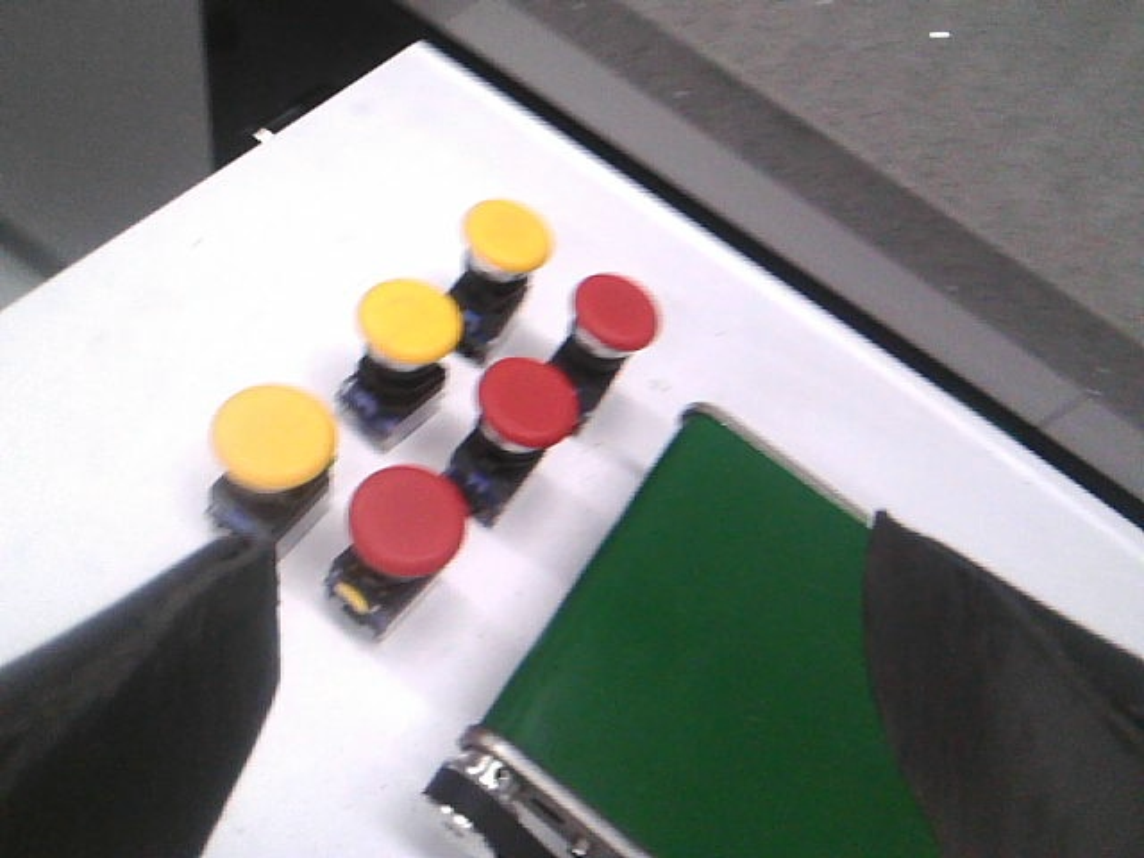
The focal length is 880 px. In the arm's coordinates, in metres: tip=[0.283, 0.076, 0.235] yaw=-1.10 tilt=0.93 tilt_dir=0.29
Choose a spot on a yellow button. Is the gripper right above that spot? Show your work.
Yellow button: pixel (272, 433)
Going straight down, the gripper lands at: (388, 820)
Gap right in the picture: about -0.057 m
Gap up in the picture: about 0.103 m
Picture right, in the arm's axes = (cos(yaw), sin(yaw)) = (cos(-1.10), sin(-1.10)) = (0.454, -0.891)
Picture up, in the arm's axes = (-sin(yaw), cos(yaw)) = (0.891, 0.454)
Move = gap right * picture right + gap up * picture up = -0.057 * (0.454, -0.891) + 0.103 * (0.891, 0.454) = (0.066, 0.098) m
Target = tip + move = (0.283, 0.076) + (0.066, 0.098) = (0.349, 0.174) m
Length of the move = sqrt(0.066^2 + 0.098^2) = 0.118 m
Lined up (within 0.02 m)? 0.118 >= 0.02, so no
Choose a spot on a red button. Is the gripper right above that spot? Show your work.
Red button: pixel (406, 510)
Going straight down, the gripper lands at: (388, 820)
Gap right in the picture: about -0.012 m, ignoring height (the point only appears right of the landing spot because of the viewpoint)
Gap up in the picture: about 0.082 m
Picture right, in the arm's axes = (cos(yaw), sin(yaw)) = (cos(-1.10), sin(-1.10)) = (0.454, -0.891)
Picture up, in the arm's axes = (-sin(yaw), cos(yaw)) = (0.891, 0.454)
Move = gap right * picture right + gap up * picture up = -0.012 * (0.454, -0.891) + 0.082 * (0.891, 0.454) = (0.068, 0.048) m
Target = tip + move = (0.283, 0.076) + (0.068, 0.048) = (0.351, 0.124) m
Length of the move = sqrt(0.068^2 + 0.048^2) = 0.083 m
Lined up (within 0.02 m)? 0.083 >= 0.02, so no
